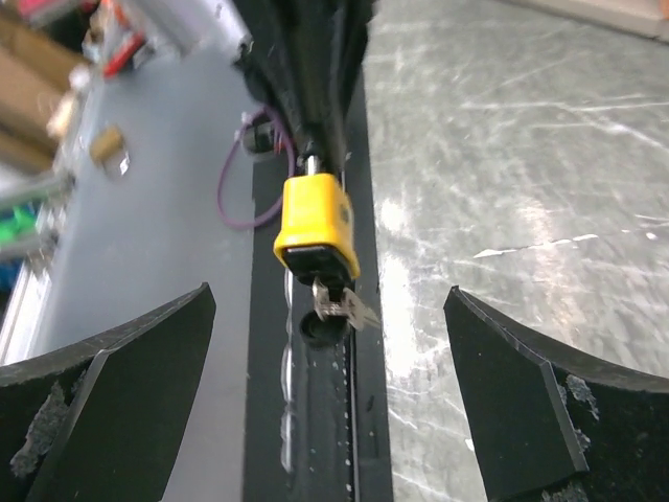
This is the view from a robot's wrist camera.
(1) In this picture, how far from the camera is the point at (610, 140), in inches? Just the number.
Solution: 16.2
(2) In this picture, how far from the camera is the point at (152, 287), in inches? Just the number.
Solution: 22.0
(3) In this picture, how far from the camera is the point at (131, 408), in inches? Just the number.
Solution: 3.7
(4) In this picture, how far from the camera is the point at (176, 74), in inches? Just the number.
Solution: 29.5
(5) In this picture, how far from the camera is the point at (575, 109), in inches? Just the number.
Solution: 17.2
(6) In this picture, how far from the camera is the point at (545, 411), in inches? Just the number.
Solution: 3.0
